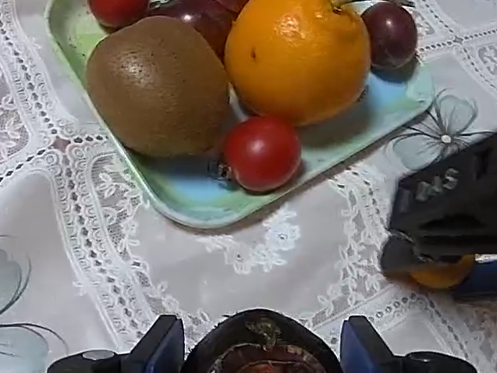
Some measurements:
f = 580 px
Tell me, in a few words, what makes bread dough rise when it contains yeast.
Carbon dioxide from the yeast
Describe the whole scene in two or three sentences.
A green and blue tray of assorted fruit sits on a pale tablecloth with lace and floral patterns. Dark mechanical parts reach in from the right side, and a dark, rounded item with a stem end is at the bottom between black gripper fingers.
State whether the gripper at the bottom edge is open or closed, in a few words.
Open, with its fingers apart
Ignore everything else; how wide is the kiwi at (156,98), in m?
0.060
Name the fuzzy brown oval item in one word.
Kiwi
